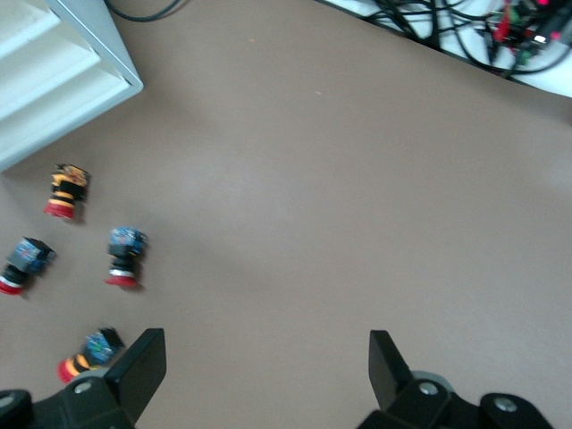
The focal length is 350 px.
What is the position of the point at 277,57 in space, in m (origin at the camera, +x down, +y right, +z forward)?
(-0.238, -0.017, 0.510)

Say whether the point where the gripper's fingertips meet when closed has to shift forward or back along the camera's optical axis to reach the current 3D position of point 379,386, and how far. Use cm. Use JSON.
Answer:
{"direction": "back", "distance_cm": 3.1}

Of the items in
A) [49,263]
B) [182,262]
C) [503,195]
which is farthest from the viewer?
[49,263]

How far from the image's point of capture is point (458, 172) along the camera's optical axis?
43.5 centimetres

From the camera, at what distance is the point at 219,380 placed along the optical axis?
0.433 meters

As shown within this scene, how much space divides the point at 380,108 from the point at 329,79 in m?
0.084

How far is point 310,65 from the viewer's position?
49.9 centimetres

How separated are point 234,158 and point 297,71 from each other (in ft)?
0.515

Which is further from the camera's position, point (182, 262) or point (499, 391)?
point (182, 262)

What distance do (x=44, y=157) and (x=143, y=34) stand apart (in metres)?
0.254

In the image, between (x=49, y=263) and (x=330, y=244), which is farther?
(x=49, y=263)

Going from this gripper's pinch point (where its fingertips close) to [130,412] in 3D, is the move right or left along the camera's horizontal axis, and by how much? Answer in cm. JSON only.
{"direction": "left", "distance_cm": 4.4}

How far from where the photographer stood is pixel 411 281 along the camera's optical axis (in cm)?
41.9

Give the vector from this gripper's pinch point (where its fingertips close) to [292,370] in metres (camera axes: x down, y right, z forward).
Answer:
(0.124, 0.015, 0.257)

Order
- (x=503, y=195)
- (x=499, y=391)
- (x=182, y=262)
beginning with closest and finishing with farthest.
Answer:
(x=499, y=391) → (x=503, y=195) → (x=182, y=262)

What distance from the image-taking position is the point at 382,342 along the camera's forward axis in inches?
5.29

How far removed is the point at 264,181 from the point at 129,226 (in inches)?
8.17

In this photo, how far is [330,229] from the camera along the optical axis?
44.8 centimetres

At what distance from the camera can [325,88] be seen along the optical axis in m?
0.488

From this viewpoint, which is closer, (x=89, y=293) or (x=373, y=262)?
(x=373, y=262)

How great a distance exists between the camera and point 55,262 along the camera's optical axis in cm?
50.5

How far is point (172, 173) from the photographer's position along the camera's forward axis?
501 millimetres

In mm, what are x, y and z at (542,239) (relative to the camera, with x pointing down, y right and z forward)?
(24, 299, 404)

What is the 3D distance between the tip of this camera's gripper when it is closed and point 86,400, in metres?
0.082

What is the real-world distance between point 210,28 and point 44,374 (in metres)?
0.560

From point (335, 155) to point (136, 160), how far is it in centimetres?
29.5

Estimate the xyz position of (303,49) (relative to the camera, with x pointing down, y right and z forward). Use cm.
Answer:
(-24.8, 2.1, 50.6)
